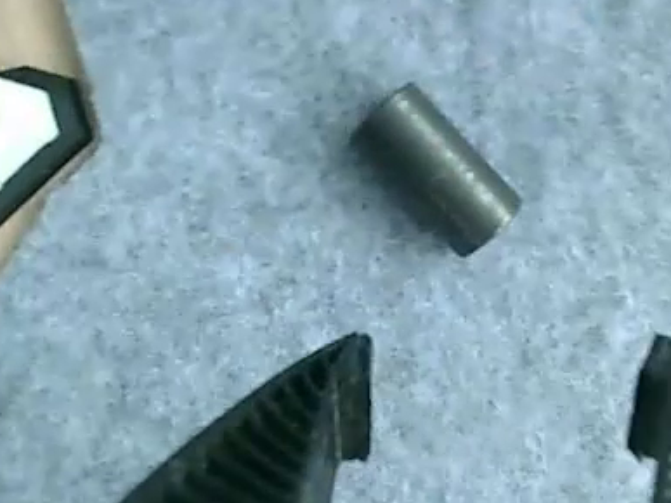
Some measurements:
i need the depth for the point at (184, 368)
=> About 6.8 inches.
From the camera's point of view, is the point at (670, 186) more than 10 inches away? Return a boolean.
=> false
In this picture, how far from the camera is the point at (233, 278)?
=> The camera is 6.8 inches from the point at (233, 278).
